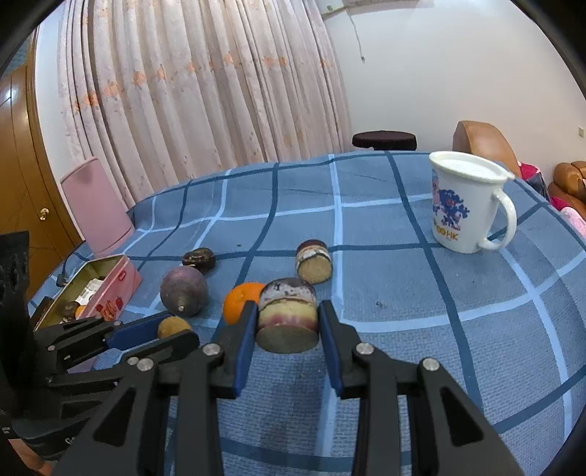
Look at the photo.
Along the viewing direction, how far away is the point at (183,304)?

18.4 centimeters

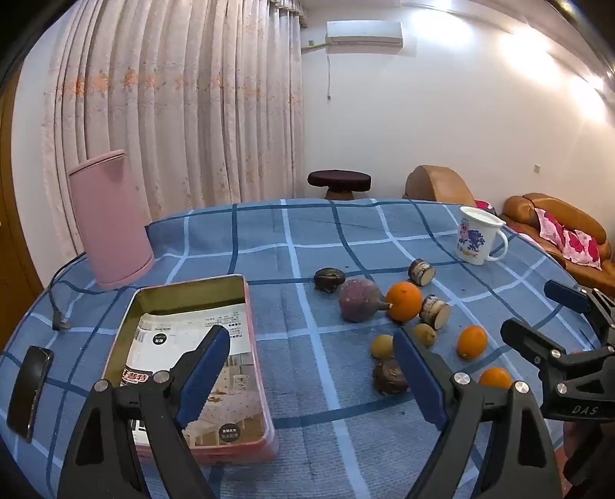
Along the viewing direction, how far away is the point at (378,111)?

208.4 centimeters

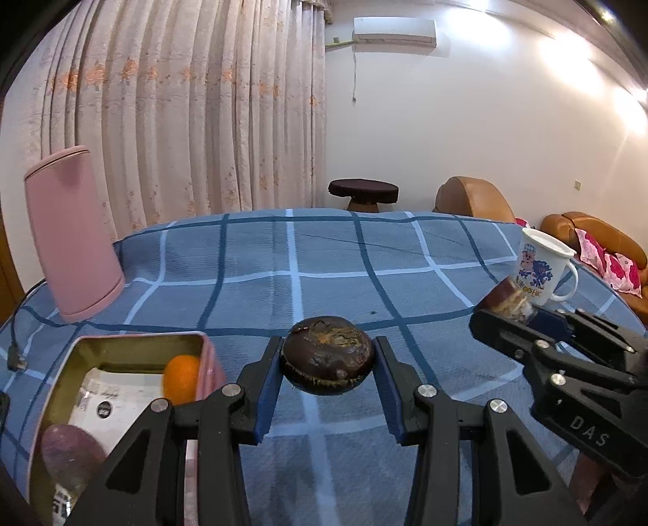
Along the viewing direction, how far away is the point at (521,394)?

15.7 centimeters

